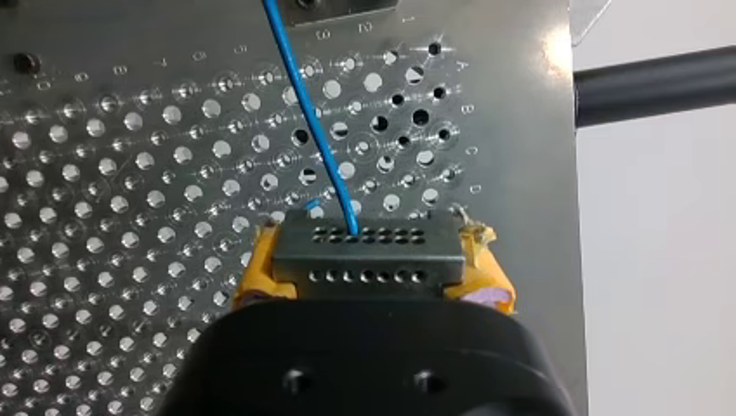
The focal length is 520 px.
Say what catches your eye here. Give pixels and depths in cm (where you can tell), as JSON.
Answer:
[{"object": "grey connector", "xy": [365, 255], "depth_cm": 11.7}, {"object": "blue cable", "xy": [316, 130]}]

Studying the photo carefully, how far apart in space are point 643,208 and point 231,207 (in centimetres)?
23.6

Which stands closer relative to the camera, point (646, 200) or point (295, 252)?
point (295, 252)

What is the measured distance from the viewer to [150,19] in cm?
25.1

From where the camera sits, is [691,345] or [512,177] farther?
[691,345]

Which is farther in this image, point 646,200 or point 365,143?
point 646,200

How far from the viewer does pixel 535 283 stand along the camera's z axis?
0.297m

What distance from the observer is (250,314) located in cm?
8.9

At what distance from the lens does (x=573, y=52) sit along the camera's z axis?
0.277 meters

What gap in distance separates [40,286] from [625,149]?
33.9 cm

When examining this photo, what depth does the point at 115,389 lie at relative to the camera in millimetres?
316

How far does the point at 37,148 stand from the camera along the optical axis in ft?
0.890

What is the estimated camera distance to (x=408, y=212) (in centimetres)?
28.8

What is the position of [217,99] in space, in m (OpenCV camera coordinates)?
(-0.076, -0.062, 0.263)

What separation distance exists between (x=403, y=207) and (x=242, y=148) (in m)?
0.091

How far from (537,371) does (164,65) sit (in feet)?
0.787

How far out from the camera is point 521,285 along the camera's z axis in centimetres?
29.8

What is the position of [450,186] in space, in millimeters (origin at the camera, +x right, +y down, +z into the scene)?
(43, -20, 282)
